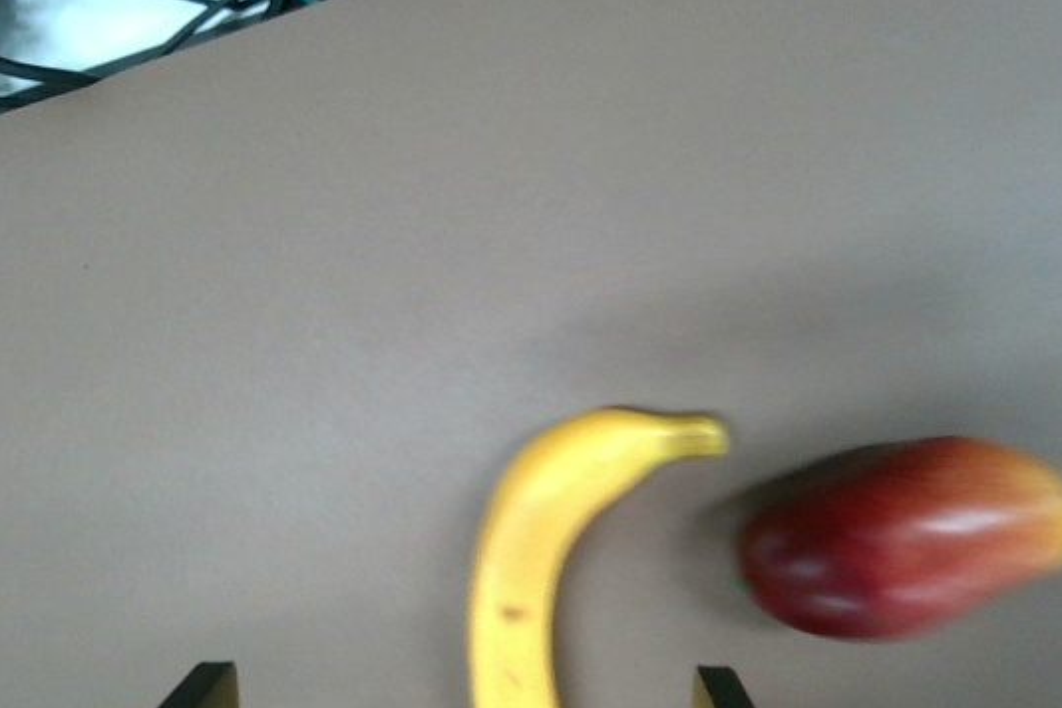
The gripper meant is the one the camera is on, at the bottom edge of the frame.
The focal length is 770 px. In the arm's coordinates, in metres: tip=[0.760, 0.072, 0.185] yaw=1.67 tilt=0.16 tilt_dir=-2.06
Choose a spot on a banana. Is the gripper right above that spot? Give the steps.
Banana: at (535, 623)
Going straight down, the gripper lands at: (536, 570)
Offset right in the picture: about -0.001 m
Offset up in the picture: about -0.021 m
Picture right, in the arm's axes = (cos(yaw), sin(yaw)) = (cos(1.67), sin(1.67)) = (-0.099, 0.995)
Picture up, in the arm's axes = (-sin(yaw), cos(yaw)) = (-0.995, -0.099)
Move = offset right * picture right + offset up * picture up = -0.001 * (-0.099, 0.995) + (-0.021) * (-0.995, -0.099) = (0.021, 0.001) m
Target = tip + move = (0.760, 0.072) + (0.021, 0.001) = (0.781, 0.073) m
Distance to move = sqrt(0.021^2 + 0.001^2) = 0.021 m
Lined up (within 0.02 m)? 0.021 >= 0.02, so no
